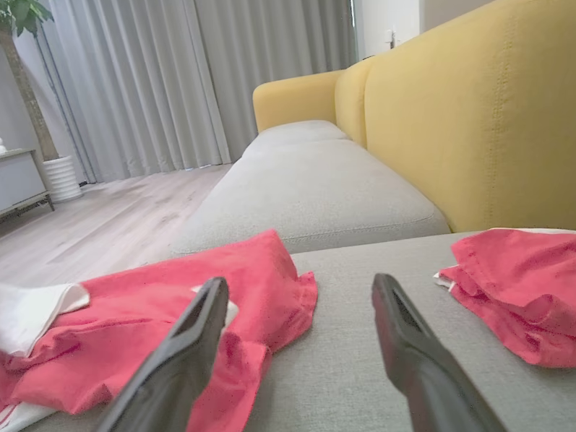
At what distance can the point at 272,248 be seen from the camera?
13.58 inches

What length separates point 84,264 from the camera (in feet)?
5.414

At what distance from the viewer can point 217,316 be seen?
0.305ft

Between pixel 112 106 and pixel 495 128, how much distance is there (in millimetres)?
3838

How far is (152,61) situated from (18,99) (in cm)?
119.4

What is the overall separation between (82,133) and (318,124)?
2.699m

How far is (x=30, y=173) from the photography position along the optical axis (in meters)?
2.716

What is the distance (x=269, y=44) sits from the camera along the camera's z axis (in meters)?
3.522

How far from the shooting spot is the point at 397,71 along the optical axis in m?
1.045

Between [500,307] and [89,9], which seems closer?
[500,307]

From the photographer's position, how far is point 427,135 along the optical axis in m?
0.801

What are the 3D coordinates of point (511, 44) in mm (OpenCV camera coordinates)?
(325, -250, 534)

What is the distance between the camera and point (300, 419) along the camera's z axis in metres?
0.217

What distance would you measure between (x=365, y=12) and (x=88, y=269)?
104.24 inches

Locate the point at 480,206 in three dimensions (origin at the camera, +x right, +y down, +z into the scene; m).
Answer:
(0.334, -0.017, 0.615)

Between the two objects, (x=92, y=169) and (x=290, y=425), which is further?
(x=92, y=169)

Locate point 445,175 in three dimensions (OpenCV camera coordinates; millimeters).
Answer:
(310, -78, 707)

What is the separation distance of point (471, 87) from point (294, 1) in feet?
10.843

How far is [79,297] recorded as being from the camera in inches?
12.70

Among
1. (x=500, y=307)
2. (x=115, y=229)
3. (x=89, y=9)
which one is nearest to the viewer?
(x=500, y=307)

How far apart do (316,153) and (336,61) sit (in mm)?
2614

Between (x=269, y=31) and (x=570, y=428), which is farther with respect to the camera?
(x=269, y=31)

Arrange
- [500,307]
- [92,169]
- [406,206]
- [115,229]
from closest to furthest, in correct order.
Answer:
[500,307] → [406,206] → [115,229] → [92,169]
